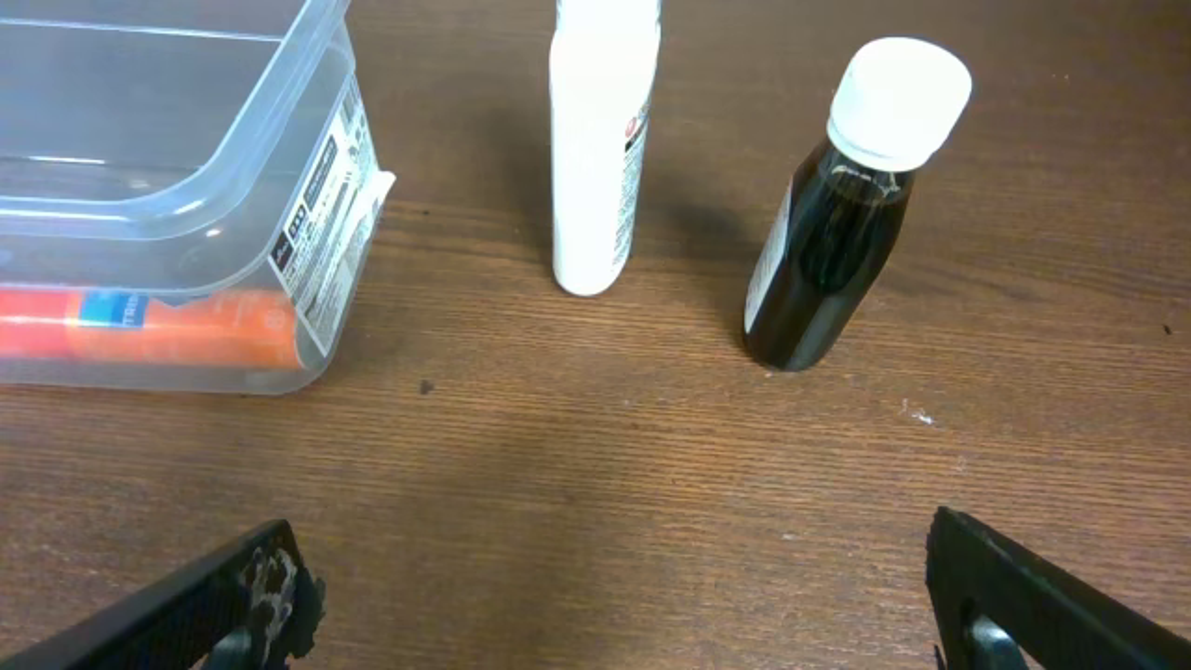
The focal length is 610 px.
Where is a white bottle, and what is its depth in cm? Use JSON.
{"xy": [585, 56], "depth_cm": 16.7}
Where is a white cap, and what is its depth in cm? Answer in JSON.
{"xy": [903, 92], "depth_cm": 14.9}
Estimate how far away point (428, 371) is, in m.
0.228
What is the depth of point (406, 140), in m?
0.302
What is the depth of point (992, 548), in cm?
7.4
